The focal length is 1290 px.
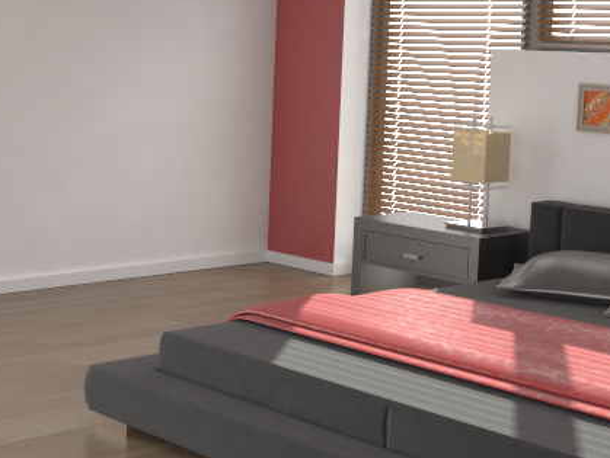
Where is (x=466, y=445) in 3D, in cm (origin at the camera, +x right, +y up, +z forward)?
(38, -52, 315)

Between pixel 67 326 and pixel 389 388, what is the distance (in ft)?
7.33

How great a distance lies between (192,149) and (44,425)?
2.84 m

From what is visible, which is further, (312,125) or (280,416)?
(312,125)

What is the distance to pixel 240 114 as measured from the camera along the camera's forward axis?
6.83 m

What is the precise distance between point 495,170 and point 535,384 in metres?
2.27

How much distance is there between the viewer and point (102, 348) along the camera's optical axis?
4980 millimetres

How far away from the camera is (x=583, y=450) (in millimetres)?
3003

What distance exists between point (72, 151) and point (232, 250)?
1.20m

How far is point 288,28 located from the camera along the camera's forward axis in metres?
6.85

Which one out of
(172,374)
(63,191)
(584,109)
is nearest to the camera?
(172,374)

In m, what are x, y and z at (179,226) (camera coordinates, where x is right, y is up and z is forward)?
(-0.65, 0.02, 6.63)

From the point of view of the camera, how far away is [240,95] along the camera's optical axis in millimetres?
6810

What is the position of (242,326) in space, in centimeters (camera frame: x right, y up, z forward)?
(-20, -31, 408)

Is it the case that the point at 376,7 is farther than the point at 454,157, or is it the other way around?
the point at 376,7

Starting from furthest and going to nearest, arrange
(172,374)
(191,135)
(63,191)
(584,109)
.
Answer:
(191,135)
(63,191)
(584,109)
(172,374)

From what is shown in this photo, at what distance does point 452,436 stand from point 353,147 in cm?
368

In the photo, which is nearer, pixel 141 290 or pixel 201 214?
pixel 141 290

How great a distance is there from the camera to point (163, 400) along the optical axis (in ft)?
12.2

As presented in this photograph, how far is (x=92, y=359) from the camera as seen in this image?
480 centimetres

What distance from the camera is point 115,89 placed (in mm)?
6219

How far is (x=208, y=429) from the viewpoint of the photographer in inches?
141

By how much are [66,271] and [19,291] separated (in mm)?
283
